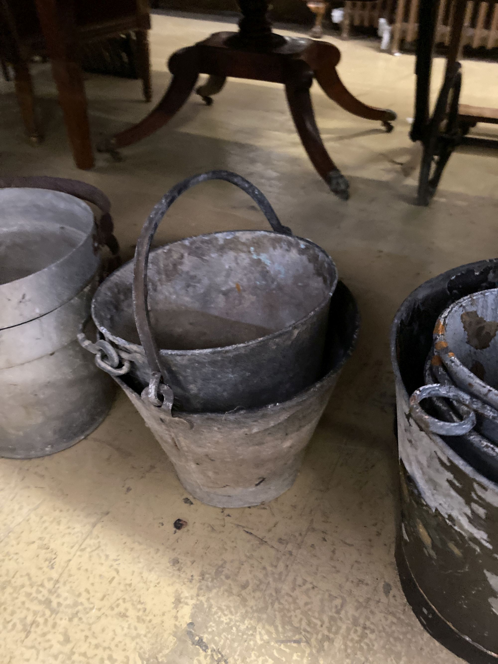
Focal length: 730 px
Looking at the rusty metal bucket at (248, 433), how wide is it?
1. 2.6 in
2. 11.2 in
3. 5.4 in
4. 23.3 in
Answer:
2.
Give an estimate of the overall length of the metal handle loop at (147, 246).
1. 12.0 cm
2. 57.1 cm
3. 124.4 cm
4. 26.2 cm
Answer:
4.
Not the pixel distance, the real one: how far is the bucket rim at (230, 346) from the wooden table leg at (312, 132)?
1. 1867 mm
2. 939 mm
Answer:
2.
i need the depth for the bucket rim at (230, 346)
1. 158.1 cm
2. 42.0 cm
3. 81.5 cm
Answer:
3.
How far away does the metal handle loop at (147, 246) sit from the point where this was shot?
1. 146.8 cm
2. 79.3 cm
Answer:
2.
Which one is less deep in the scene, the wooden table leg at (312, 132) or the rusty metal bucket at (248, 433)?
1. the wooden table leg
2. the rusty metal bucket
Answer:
2.
